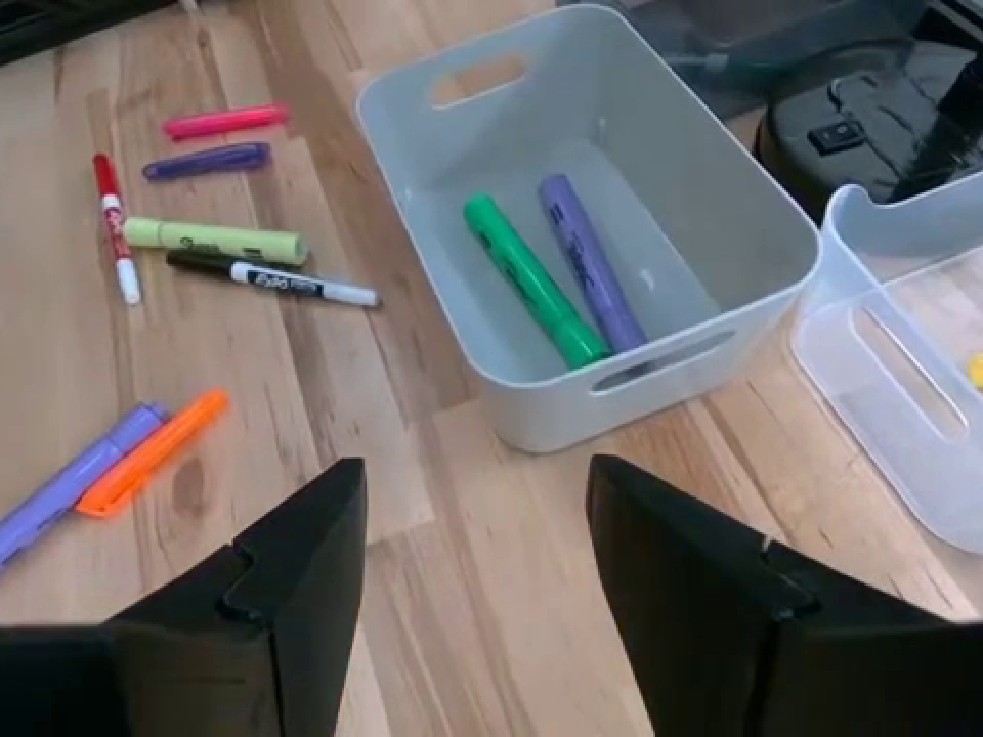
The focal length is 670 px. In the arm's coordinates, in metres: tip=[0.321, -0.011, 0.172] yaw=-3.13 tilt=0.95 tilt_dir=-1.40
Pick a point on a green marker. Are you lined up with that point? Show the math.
Green marker: pixel (533, 277)
Where the gripper would land if it went straight down: (549, 663)
Offset right in the picture ~ 0.012 m (measured parallel to the ground, though from here the point appears left of the landing spot)
Offset up in the picture ~ 0.171 m
Picture right, in the arm's axes = (cos(yaw), sin(yaw)) = (cos(-3.13), sin(-3.13)) = (-1.000, -0.012)
Picture up, in the arm's axes = (-sin(yaw), cos(yaw)) = (0.012, -1.000)
Move = offset right * picture right + offset up * picture up = 0.012 * (-1.000, -0.012) + 0.171 * (0.012, -1.000) = (-0.010, -0.171) m
Target = tip + move = (0.321, -0.011) + (-0.010, -0.171) = (0.311, -0.182) m
Distance to move = sqrt((-0.010)**2 + (-0.171)**2) = 0.171 m
Lined up (within 0.02 m)? 0.171 >= 0.02, so no
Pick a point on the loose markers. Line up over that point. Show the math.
Loose markers: pixel (195, 240)
Where the gripper would land if it went straight down: (549, 663)
Offset right in the picture ~ -0.180 m
Offset up in the picture ~ 0.232 m
Picture right, in the arm's axes = (cos(yaw), sin(yaw)) = (cos(-3.13), sin(-3.13)) = (-1.000, -0.012)
Picture up, in the arm's axes = (-sin(yaw), cos(yaw)) = (0.012, -1.000)
Move = offset right * picture right + offset up * picture up = -0.180 * (-1.000, -0.012) + 0.232 * (0.012, -1.000) = (0.183, -0.230) m
Target = tip + move = (0.321, -0.011) + (0.183, -0.230) = (0.504, -0.241) m
Distance to move = sqrt(0.183**2 + (-0.230)**2) = 0.294 m
Lined up before moving (within 0.02 m)? 0.294 >= 0.02, so no
